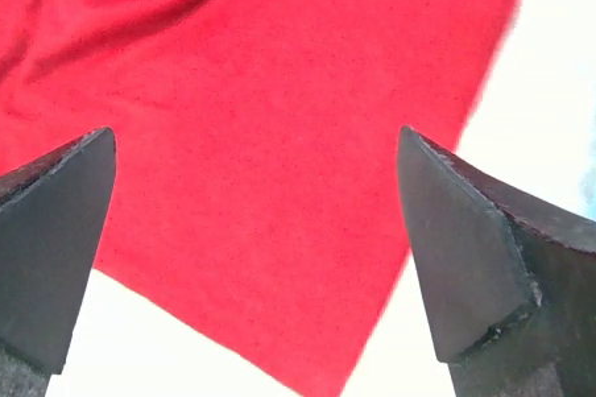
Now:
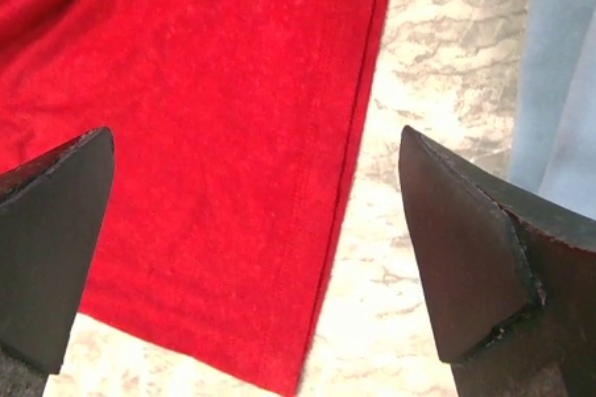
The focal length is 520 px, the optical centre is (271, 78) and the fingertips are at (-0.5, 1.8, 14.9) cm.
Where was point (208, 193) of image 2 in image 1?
[287, 206]
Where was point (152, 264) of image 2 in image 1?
[220, 263]
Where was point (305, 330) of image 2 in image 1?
[356, 350]
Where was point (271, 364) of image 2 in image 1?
[317, 376]
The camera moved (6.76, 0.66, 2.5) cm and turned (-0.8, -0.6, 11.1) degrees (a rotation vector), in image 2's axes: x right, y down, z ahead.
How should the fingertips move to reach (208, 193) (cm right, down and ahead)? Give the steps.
In image 1: (287, 206)
Lens distortion: small
With the camera's turn undone = (287, 206) rotated by (0.8, 0.6, -11.1) degrees = (316, 192)
Parallax in x = 316 - 208 = 108 px
Pixels from centre = 316 - 271 = 45 px
Depth = (focal length × move right - pixels from centre × move ahead) / parallax = (520 × 6.76 - 45 × 2.5) / 108 = (3515.2 - 112.5) / 108 = 3402.7 / 108 = 31.5 cm
Right of the camera = (x - centre x) × depth / focal length = (208 - 271) × 31.5 / 520 = -3.8 cm
Down from the camera = (y - centre y) × depth / focal length = (193 - 78) × 31.5 / 520 = 7.0 cm
From the fingertips = (right, down, depth) - fingertips = (-3.8, 7.0, 31.5) - (-0.5, 1.8, 14.9) = (-3.3, 5.2, 16.6) cm
Would closing now pinch that exact spot? no
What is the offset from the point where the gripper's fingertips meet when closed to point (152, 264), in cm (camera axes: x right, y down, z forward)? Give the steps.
In image 1: (220, 263)
Lens distortion: small
With the camera's turn undone = (220, 263) rotated by (0.8, 0.6, -11.1) degrees = (261, 261)
Parallax in x = 261 - 152 = 109 px
Pixels from centre = 261 - 271 = -10 px
Depth = (focal length × move right - pixels from centre × move ahead) / parallax = (520 × 6.76 - (-10) × 2.5) / 109 = (3515.2 - (-25)) / 109 = 3540.2 / 109 = 32.5 cm
Right of the camera = (x - centre x) × depth / focal length = (152 - 271) × 32.5 / 520 = -7.4 cm
Down from the camera = (y - centre y) × depth / focal length = (264 - 78) × 32.5 / 520 = 11.6 cm
From the fingertips = (right, down, depth) - fingertips = (-7.4, 11.6, 32.5) - (-0.5, 1.8, 14.9) = (-6.9, 9.8, 17.6) cm
Would closing now pinch that exact spot? no
